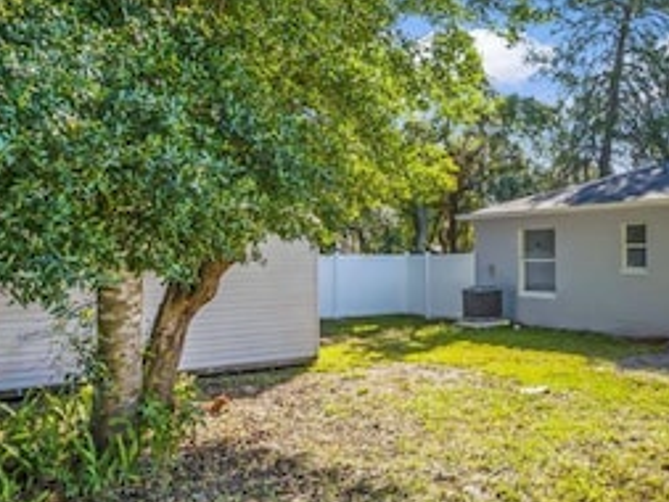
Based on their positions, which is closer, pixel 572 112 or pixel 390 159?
pixel 390 159

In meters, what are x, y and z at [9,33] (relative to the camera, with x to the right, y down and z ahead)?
(-1.32, -0.92, 3.48)

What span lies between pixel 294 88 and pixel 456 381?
13.7 ft

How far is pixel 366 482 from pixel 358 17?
11.1 ft

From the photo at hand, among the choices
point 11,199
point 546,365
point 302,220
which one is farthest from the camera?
point 546,365

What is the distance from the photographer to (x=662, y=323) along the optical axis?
11.0 m

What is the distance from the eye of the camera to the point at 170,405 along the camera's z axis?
571cm

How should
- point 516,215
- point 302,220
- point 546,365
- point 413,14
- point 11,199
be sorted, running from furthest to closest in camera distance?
point 516,215 → point 546,365 → point 413,14 → point 302,220 → point 11,199

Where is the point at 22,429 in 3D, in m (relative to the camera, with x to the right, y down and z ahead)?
(-1.93, 1.16, 5.17)

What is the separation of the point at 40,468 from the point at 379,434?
2425mm

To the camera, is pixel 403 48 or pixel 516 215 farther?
pixel 516 215

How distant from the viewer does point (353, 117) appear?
5.74 metres

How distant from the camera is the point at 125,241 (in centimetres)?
389

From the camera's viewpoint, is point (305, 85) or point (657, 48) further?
point (657, 48)

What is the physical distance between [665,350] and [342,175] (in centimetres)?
671

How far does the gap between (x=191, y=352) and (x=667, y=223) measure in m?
7.42

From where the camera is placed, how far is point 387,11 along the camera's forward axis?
19.3 ft

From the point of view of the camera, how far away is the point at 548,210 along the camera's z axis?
12914 millimetres

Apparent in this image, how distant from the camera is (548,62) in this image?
20935 millimetres

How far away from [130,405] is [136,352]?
36 centimetres

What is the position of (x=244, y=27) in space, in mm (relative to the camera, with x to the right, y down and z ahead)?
(-527, -1452, 5025)

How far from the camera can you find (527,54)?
68.4ft

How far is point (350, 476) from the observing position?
501 centimetres
